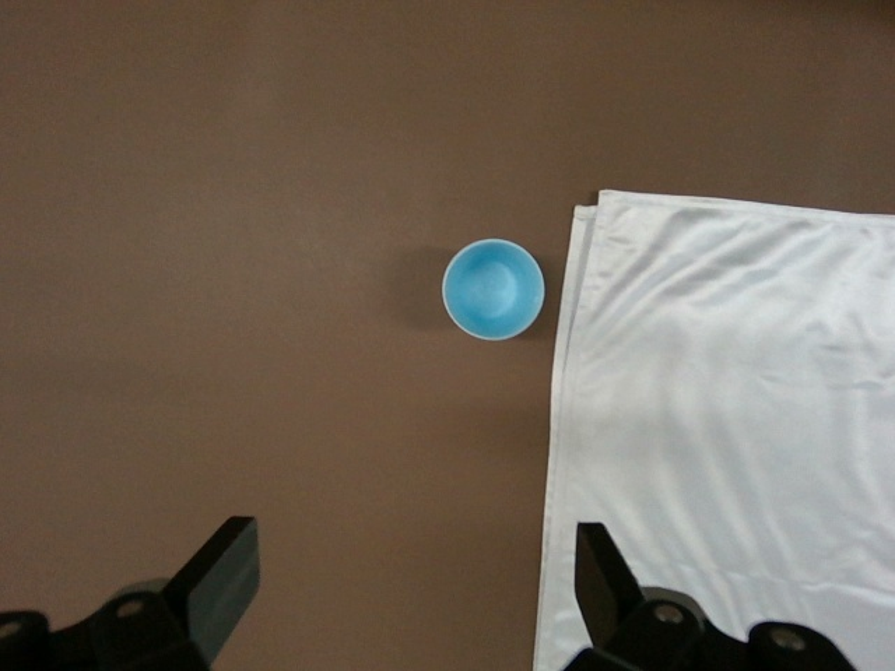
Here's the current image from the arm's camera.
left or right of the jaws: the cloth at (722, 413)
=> Right
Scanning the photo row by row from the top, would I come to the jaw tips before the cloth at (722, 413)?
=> No
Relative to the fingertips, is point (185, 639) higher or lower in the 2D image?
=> Lower
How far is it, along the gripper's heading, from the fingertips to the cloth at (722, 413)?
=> Roughly 33.5cm
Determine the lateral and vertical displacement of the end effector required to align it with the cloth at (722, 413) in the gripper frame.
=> 26.0cm right, then 3.4cm down
